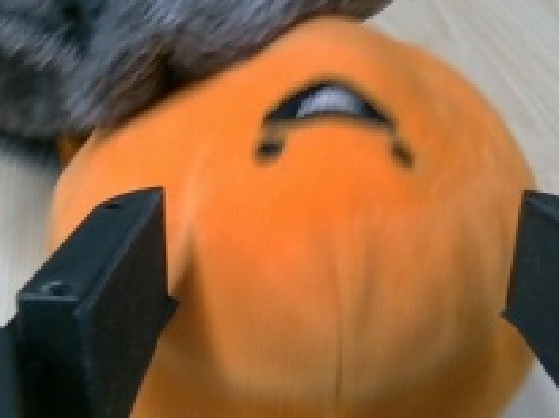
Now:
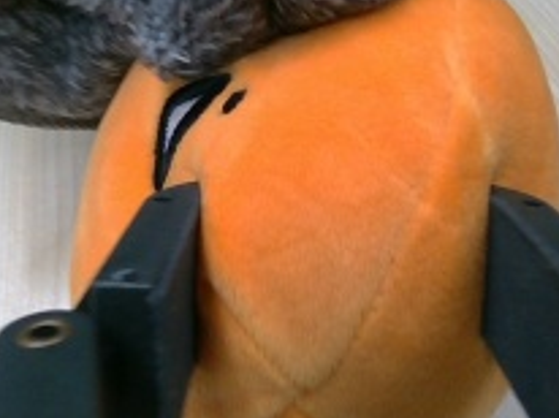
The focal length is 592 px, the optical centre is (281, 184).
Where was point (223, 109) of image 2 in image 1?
moved
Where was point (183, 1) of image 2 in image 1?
moved
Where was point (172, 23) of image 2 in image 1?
moved
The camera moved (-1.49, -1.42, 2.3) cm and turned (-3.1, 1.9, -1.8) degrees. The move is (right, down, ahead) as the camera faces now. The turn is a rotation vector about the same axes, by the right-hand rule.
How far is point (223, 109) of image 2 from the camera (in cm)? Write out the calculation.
Match in image 1: it moved, so can't triangulate
Depth ≈ 9.8 cm
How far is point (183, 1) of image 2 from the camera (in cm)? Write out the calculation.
Match in image 1: it moved, so can't triangulate
Depth ≈ 11.4 cm
